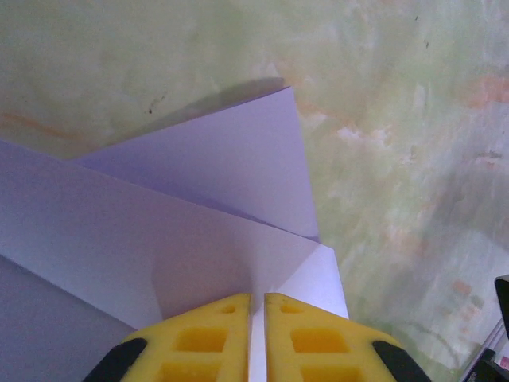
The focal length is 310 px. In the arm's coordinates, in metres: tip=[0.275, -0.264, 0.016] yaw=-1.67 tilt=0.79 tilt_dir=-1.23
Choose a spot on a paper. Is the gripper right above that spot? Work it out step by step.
Paper: at (234, 161)
Spot straight below the gripper: (253, 286)
Error right in the picture ≈ -0.007 m
Error up in the picture ≈ 0.040 m
Picture right, in the arm's axes = (cos(yaw), sin(yaw)) = (cos(-1.67), sin(-1.67)) = (-0.099, -0.995)
Picture up, in the arm's axes = (-sin(yaw), cos(yaw)) = (0.995, -0.099)
Move = error right · picture right + error up · picture up = -0.007 · (-0.099, -0.995) + 0.040 · (0.995, -0.099) = (0.040, 0.003) m
Target = tip + move = (0.275, -0.264) + (0.040, 0.003) = (0.315, -0.261) m
Length of the move = √(0.040² + 0.003²) = 0.040 m
Lined up (within 0.02 m)? 0.040 ≥ 0.02, so no
